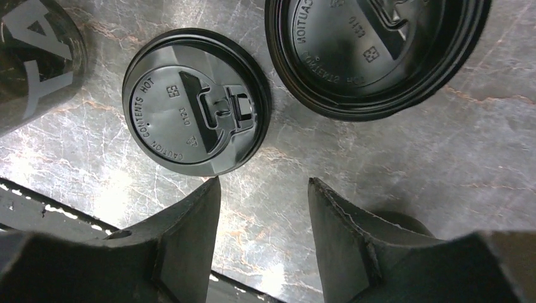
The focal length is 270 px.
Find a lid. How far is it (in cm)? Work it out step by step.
Location: (196, 88)
Endpoints: (122, 102), (270, 102)
Size in pixels = 270 - 122 = 148 px
Physical size ~ 8.6 cm
Distance from the camera = focal length * physical size / size in pixels = 270 * 8.6 / 148 = 15.7 cm
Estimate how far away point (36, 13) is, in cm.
11.9
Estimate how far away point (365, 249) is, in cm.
6.6
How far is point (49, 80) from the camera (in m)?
0.12
